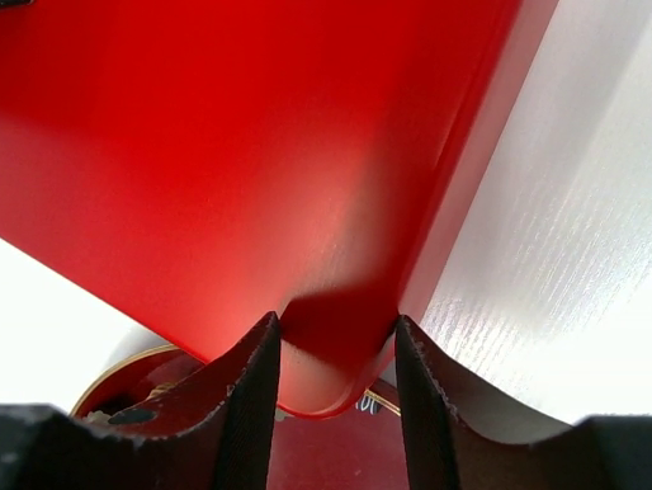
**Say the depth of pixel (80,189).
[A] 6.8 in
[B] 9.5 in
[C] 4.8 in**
[A] 6.8 in

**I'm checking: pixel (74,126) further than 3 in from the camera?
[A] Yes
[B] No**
[A] Yes

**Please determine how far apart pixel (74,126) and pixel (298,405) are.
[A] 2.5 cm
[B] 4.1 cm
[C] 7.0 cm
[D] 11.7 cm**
[D] 11.7 cm

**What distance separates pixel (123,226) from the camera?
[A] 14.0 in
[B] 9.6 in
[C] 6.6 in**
[C] 6.6 in

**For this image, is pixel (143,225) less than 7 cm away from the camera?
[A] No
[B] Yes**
[A] No

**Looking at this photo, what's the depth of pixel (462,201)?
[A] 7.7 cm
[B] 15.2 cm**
[B] 15.2 cm

